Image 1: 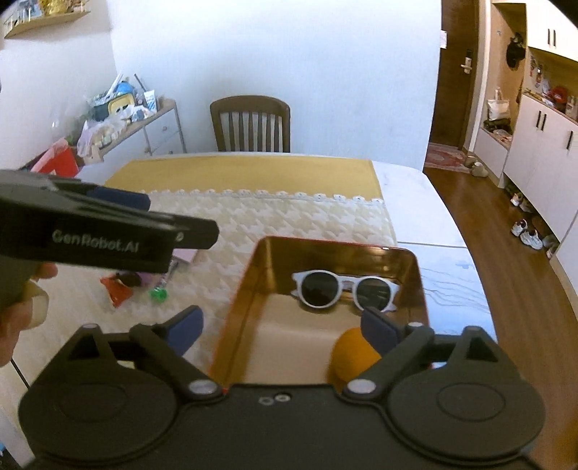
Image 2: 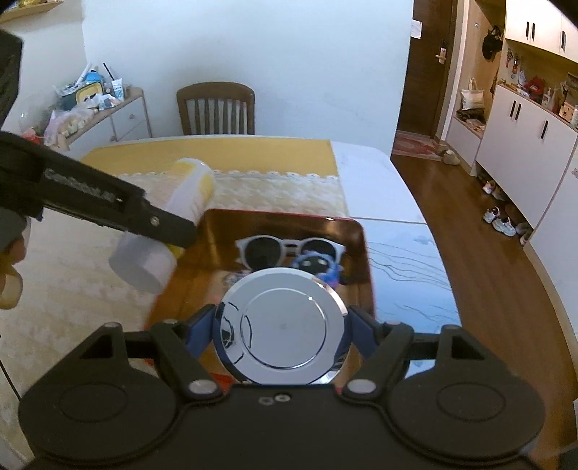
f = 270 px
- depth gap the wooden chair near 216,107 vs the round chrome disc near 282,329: 99.4 cm.
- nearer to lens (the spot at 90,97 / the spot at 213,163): The spot at 213,163.
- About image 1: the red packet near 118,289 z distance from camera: 31.7 cm.
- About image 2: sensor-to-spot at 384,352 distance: 7.2 cm.
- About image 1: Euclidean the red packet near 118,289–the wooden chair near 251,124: 107.3 cm.
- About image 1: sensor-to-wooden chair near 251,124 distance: 117.7 cm.
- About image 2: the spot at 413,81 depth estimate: 214.8 cm.
